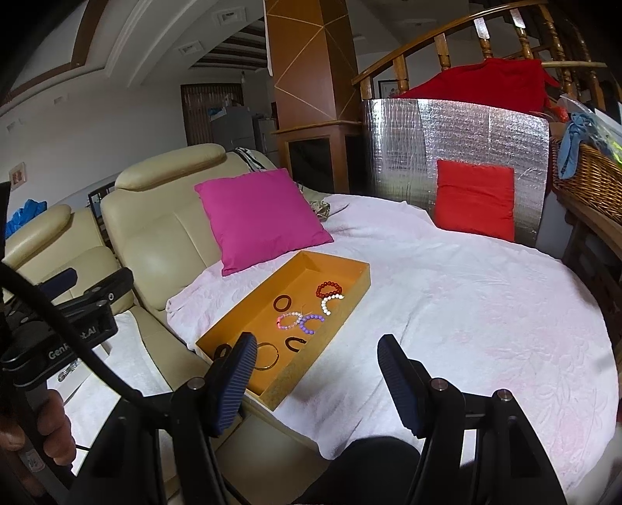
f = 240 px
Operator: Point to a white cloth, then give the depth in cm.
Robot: 467,295, 49.1 centimetres
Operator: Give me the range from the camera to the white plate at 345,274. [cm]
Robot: Not in frame.
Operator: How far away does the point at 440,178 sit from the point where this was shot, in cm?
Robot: 100.4
